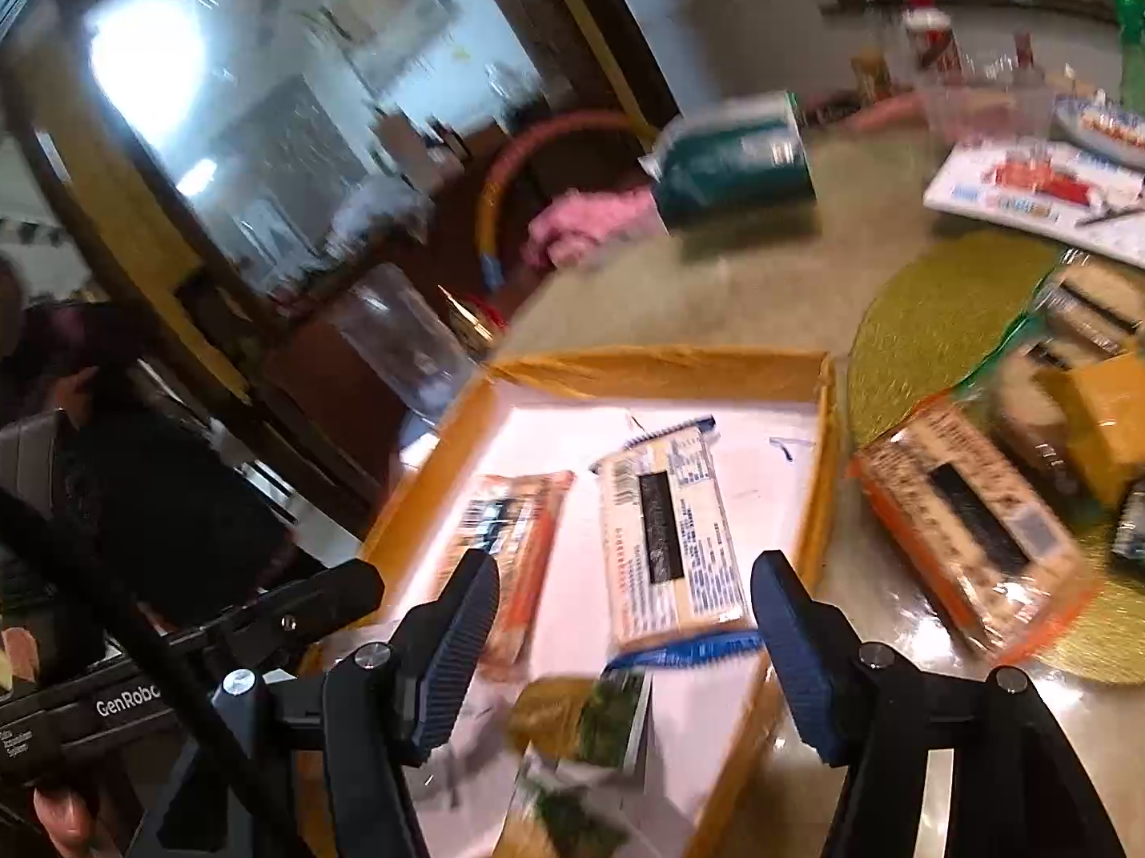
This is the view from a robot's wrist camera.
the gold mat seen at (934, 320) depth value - 24.9 centimeters
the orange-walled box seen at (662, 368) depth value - 26.1 centimeters
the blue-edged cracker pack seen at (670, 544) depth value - 19.9 centimeters
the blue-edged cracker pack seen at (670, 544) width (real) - 5.4 centimeters
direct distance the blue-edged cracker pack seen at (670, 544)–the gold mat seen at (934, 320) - 20.8 centimeters
